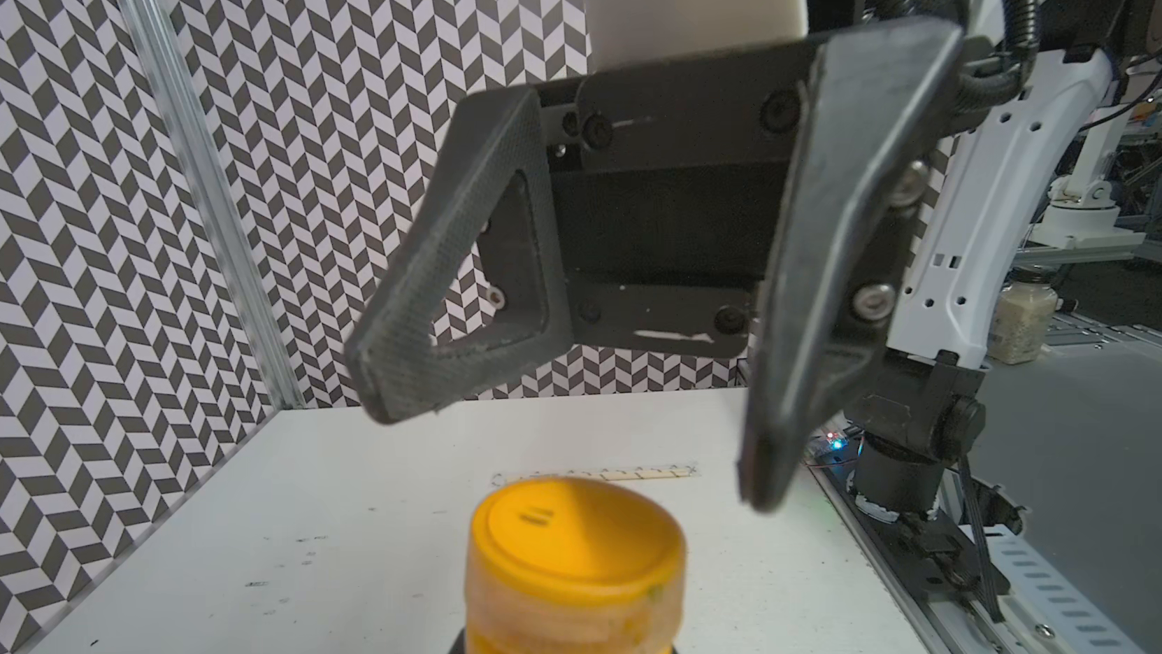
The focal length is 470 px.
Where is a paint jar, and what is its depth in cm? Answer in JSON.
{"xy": [572, 647], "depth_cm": 6.0}
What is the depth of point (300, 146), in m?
0.600
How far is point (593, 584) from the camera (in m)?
0.061
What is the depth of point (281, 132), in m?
0.594
